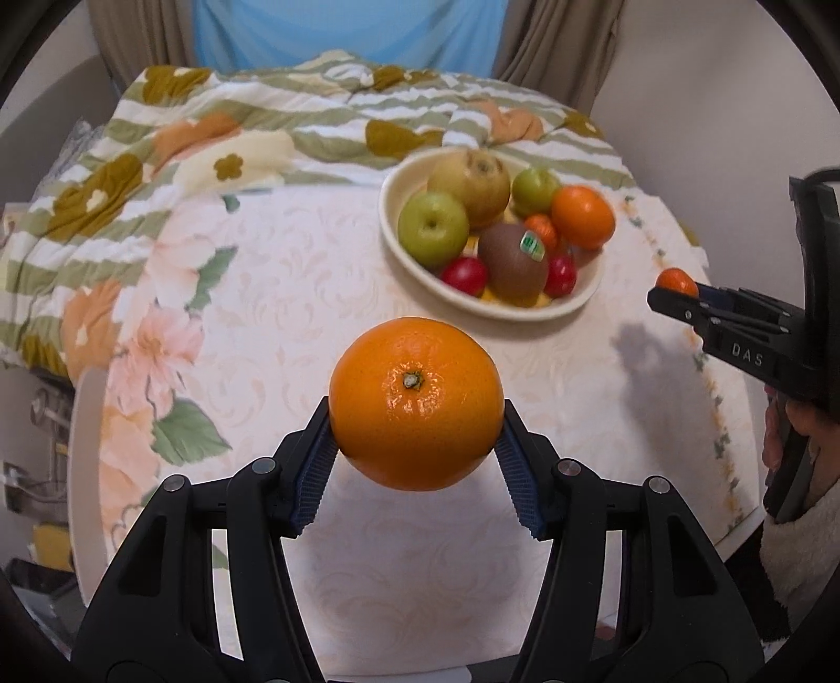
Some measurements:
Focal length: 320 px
* **the green apple at pixel column 433, row 224 - width:** 2.1 inches
* **gripper opening for the large orange at pixel column 415, row 392:** 2.1 inches
* **real distance the small orange at pixel column 581, row 214 to the green apple at pixel column 433, row 224:** 4.7 inches
* **the kiwi at pixel column 514, row 257 compared to the bowl at pixel column 409, row 176, nearer:** the kiwi
* **the small orange at pixel column 581, row 214 camera distance:** 8.8 inches
